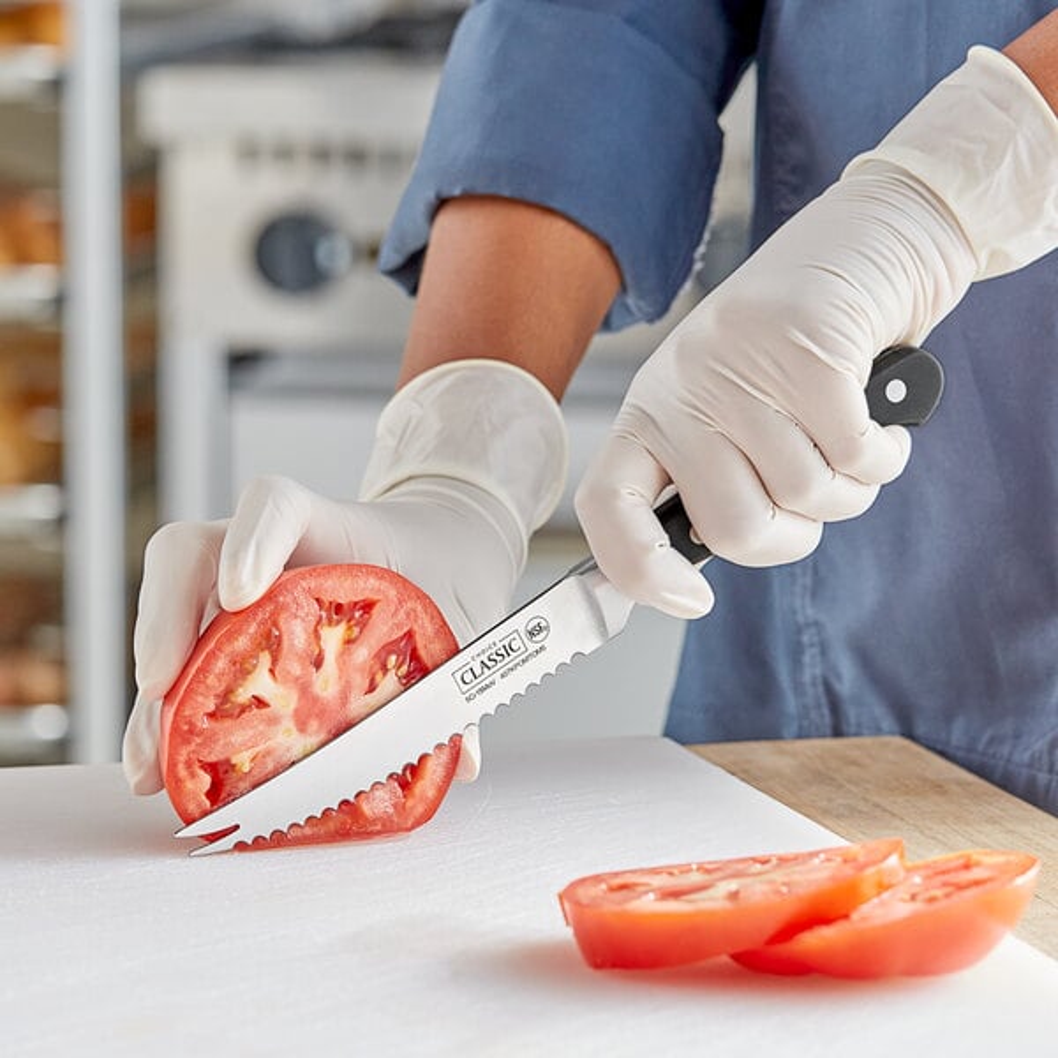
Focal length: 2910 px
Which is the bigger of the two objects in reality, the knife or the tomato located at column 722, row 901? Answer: Of the knife and the tomato located at column 722, row 901, the one you would call bigger is the knife.
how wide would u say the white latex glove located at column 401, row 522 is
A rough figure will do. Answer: The breadth of the white latex glove located at column 401, row 522 is about 4 in.
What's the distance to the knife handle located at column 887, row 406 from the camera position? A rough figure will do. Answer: The distance between the camera and the knife handle located at column 887, row 406 comes out to 30 in.
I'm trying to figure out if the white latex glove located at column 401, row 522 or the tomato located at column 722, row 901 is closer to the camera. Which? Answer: Between the white latex glove located at column 401, row 522 and the tomato located at column 722, row 901, the one more in the foreground is the tomato.
